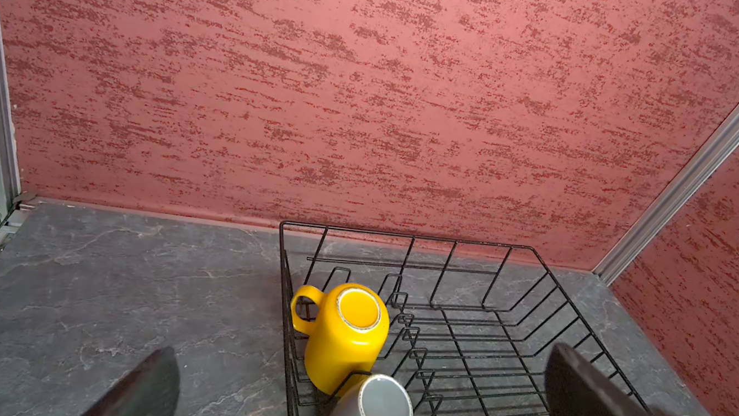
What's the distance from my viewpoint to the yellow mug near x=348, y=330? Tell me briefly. 15.3 inches.
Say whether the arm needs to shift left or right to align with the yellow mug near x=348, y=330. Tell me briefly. I'm going with left.
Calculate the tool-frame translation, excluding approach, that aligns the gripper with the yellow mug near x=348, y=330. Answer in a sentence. It's 0.5 inches to the left and 9.5 inches down in the gripper's frame.
